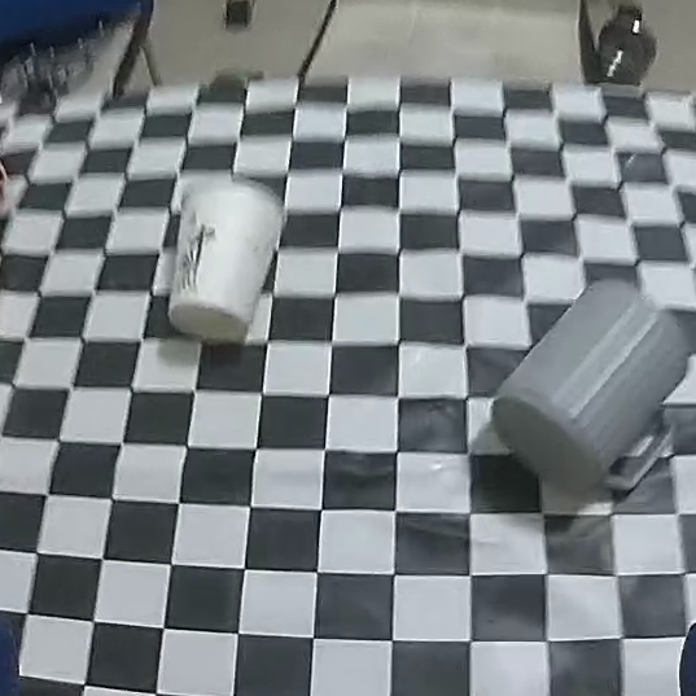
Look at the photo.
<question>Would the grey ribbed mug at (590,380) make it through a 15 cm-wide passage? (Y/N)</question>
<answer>Y.</answer>
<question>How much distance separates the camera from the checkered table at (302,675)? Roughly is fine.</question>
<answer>Around 42 cm.</answer>
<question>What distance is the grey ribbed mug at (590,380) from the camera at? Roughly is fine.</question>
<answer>Around 42 cm.</answer>
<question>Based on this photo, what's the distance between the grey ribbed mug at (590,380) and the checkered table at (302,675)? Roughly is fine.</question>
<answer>Around 23 cm.</answer>
